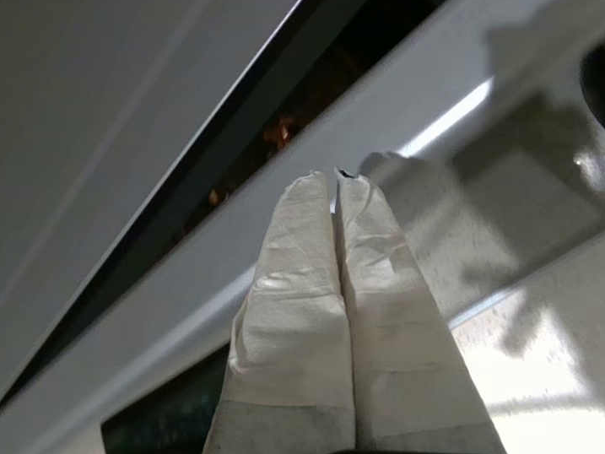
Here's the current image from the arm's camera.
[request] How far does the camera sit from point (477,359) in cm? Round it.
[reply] ~42 cm
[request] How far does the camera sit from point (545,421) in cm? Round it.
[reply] ~38 cm
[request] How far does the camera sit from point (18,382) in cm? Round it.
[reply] ~25 cm
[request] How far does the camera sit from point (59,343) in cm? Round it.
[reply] ~23 cm
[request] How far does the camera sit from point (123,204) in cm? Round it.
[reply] ~22 cm
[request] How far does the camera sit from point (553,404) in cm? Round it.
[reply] ~38 cm
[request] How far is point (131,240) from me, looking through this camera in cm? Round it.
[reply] ~21 cm
